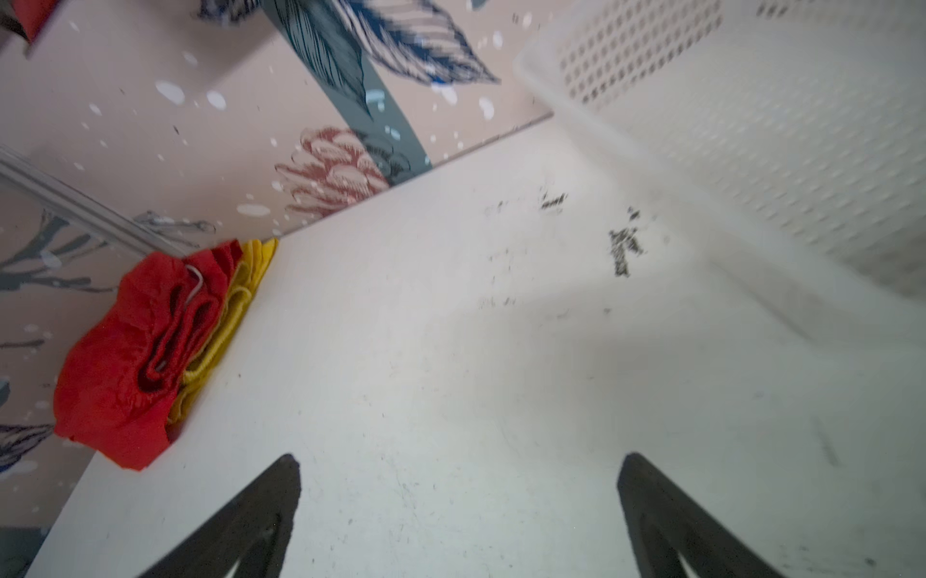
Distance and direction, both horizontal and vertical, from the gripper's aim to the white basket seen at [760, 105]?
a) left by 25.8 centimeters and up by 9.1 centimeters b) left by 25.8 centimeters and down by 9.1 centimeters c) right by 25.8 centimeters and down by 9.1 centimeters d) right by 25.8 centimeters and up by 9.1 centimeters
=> d)
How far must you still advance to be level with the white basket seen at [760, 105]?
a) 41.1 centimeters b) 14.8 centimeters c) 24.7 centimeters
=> c)
